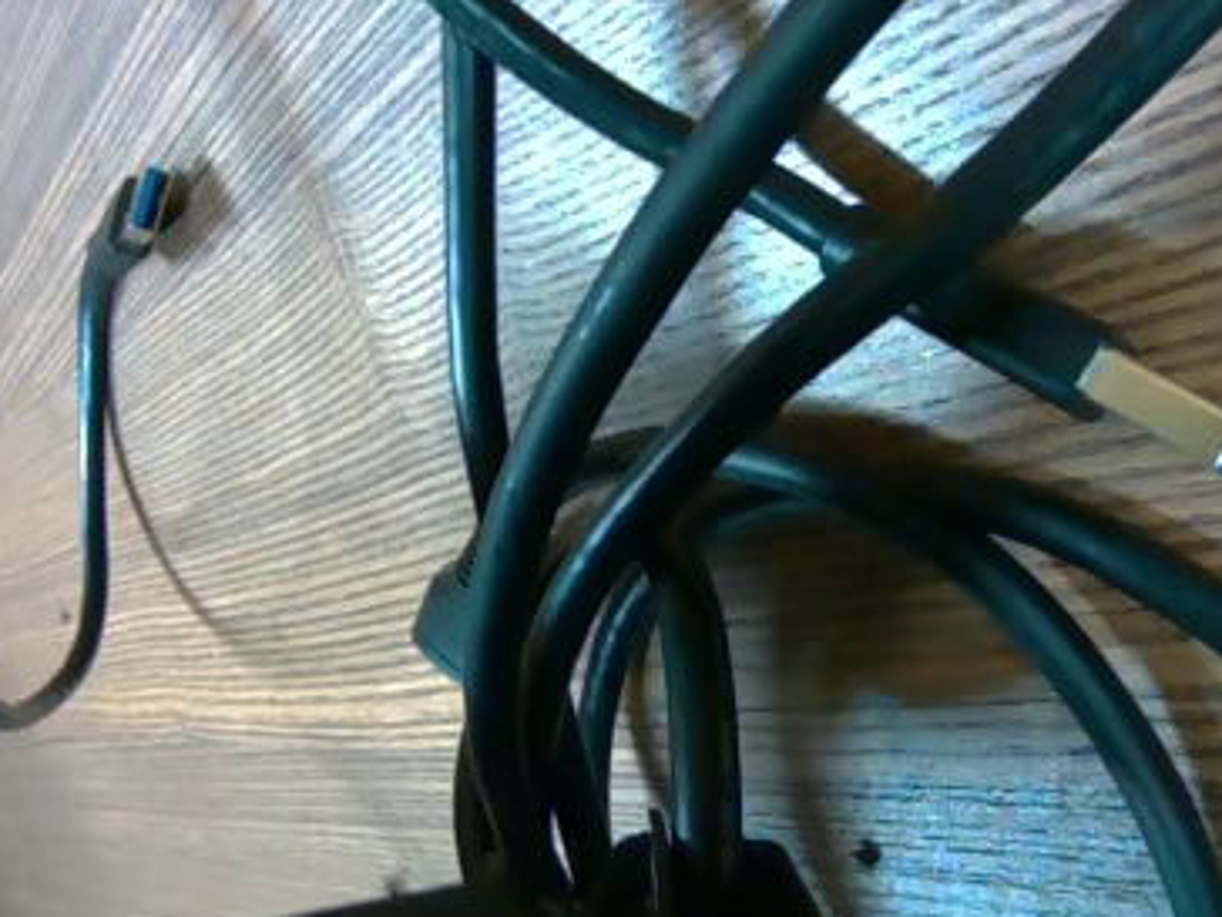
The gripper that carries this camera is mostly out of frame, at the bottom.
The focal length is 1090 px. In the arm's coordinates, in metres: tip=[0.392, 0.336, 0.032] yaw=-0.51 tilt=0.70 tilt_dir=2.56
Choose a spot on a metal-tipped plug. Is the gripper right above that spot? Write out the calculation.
Metal-tipped plug: at (1116, 381)
Where the gripper would land: (936, 700)
Gap right in the picture ≈ 0.017 m
Gap up in the picture ≈ 0.042 m
Picture right, in the arm's axes = (cos(yaw), sin(yaw)) = (cos(-0.51), sin(-0.51)) = (0.873, -0.488)
Picture up, in the arm's axes = (-sin(yaw), cos(yaw)) = (0.488, 0.873)
Move = gap right * picture right + gap up * picture up = 0.017 * (0.873, -0.488) + 0.042 * (0.488, 0.873) = (0.035, 0.028) m
Target = tip + move = (0.392, 0.336) + (0.035, 0.028) = (0.427, 0.364) m
Distance to move = sqrt(0.035^2 + 0.028^2) = 0.045 m
Lined up (within 0.02 m)? 0.045 >= 0.02, so no
